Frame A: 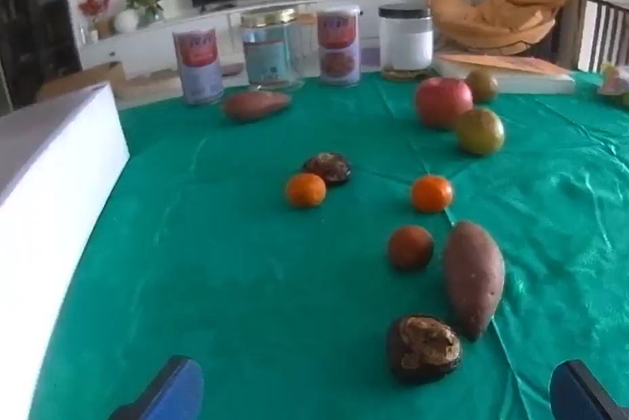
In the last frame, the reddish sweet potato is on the right.
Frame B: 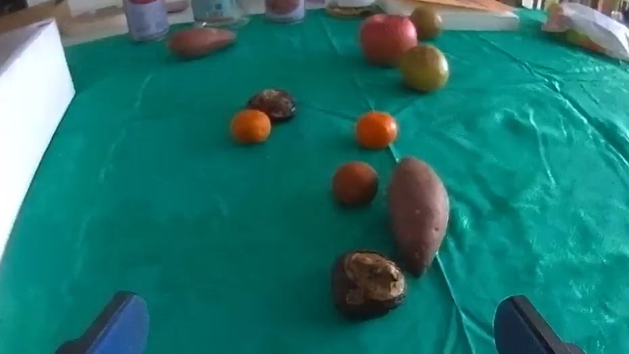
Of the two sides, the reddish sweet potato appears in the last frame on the right.
